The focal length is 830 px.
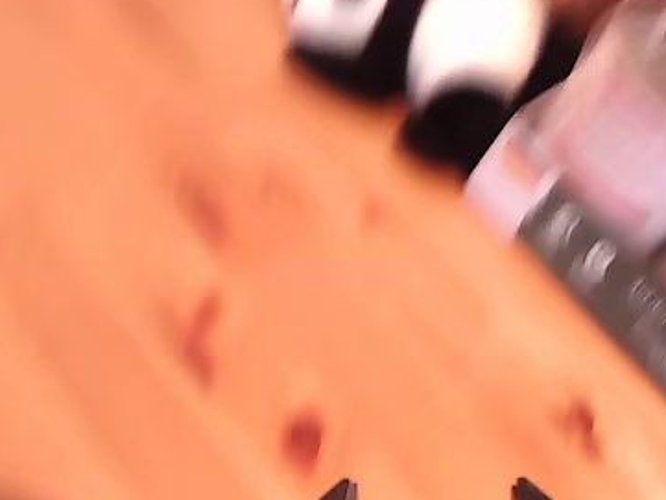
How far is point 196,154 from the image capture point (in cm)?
41.6

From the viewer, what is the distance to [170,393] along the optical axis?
32.8 centimetres

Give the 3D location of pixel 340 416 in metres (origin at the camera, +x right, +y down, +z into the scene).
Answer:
(0.003, 0.070, 0.351)

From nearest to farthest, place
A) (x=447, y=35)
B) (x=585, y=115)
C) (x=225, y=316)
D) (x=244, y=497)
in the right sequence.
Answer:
(x=244, y=497) < (x=225, y=316) < (x=585, y=115) < (x=447, y=35)

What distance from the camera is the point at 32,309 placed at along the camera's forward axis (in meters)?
0.330

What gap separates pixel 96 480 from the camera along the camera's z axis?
0.296m

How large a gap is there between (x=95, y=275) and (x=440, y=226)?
0.186 m

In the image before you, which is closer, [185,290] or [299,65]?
[185,290]

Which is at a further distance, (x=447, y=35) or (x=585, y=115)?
(x=447, y=35)

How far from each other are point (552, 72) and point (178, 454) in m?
0.311

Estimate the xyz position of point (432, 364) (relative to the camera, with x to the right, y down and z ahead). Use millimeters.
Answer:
(47, 54, 388)

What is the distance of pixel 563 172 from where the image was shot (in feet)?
1.403

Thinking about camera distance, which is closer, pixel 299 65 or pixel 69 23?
pixel 69 23

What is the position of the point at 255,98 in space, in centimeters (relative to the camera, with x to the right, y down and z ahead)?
(-4.0, -7.9, 45.9)

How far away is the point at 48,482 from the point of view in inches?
11.42

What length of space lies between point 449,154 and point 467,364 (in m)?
0.132

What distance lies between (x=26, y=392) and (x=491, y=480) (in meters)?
0.192

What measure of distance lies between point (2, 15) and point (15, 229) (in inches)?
5.10

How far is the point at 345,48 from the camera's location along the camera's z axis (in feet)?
1.579

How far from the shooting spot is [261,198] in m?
0.414

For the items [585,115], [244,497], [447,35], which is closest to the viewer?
[244,497]

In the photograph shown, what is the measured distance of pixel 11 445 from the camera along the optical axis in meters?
0.294

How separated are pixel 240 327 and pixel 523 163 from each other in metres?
0.179
